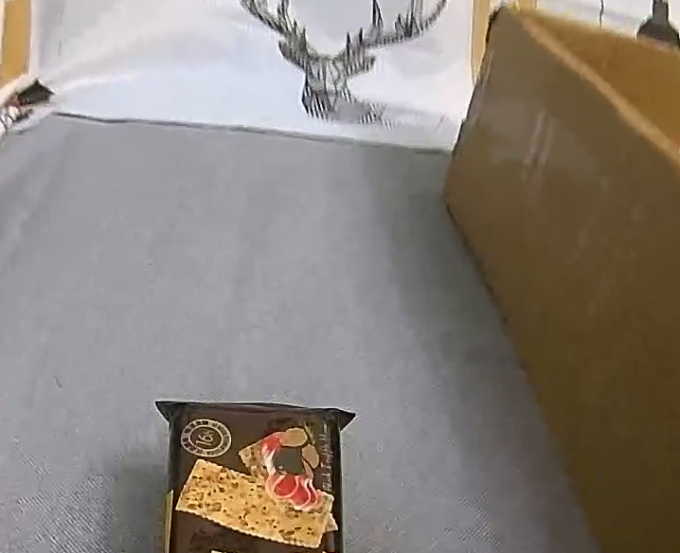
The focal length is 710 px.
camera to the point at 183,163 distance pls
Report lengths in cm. 41.8
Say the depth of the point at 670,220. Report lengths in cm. 22.3
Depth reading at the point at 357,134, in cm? 48.9
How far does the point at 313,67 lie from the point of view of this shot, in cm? 57.0
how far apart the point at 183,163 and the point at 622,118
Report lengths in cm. 26.1
